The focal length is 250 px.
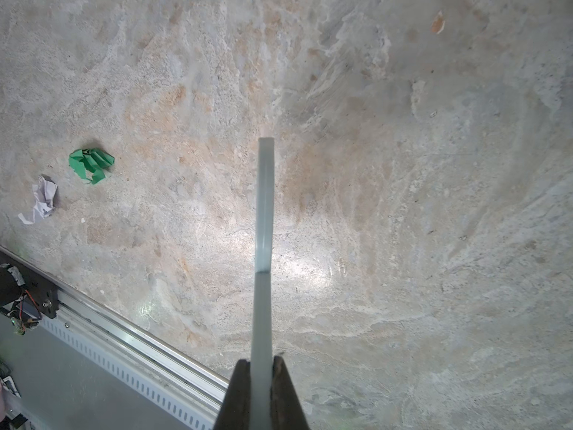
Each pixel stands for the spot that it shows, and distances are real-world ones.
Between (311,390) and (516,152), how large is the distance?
288 mm

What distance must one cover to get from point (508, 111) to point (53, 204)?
52.7 centimetres

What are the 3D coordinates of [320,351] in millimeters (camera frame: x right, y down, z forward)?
(36, 146, 281)

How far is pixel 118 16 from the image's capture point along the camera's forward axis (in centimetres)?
24.8

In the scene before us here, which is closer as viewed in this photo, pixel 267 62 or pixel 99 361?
pixel 267 62

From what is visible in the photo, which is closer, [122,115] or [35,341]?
[122,115]

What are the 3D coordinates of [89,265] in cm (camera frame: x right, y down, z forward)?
(-31.1, 7.3, 34.8)

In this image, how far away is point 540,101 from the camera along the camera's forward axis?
7.71 inches

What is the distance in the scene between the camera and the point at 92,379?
41.2 centimetres

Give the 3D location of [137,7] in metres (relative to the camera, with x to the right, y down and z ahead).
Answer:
(-0.149, -0.192, 0.242)

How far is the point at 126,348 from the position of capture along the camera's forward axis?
1.208 feet

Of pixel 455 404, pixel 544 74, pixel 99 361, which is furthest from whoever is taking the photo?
pixel 99 361

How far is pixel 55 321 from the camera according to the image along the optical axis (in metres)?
0.401

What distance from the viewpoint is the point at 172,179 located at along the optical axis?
0.277 meters

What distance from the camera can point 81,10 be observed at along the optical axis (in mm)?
257

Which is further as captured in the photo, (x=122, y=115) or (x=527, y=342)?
(x=122, y=115)

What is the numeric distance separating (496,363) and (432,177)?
16.6 cm

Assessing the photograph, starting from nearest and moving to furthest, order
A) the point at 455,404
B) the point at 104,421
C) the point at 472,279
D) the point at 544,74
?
the point at 544,74 → the point at 472,279 → the point at 455,404 → the point at 104,421

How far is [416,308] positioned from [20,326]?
63.7 cm

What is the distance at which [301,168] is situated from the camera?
0.241m

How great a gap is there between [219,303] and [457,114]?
28.6 centimetres

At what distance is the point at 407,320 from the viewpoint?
25.0cm

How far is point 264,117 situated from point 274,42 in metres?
0.056
